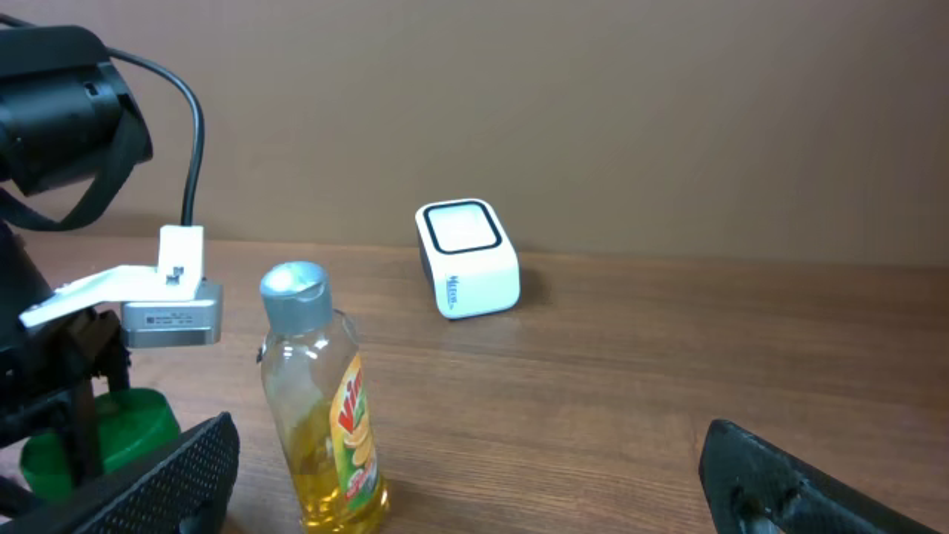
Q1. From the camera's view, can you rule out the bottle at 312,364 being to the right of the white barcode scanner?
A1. Yes

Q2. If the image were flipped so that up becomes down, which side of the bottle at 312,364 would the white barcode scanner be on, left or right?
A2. Right

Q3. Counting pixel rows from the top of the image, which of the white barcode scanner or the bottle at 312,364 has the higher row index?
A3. The bottle

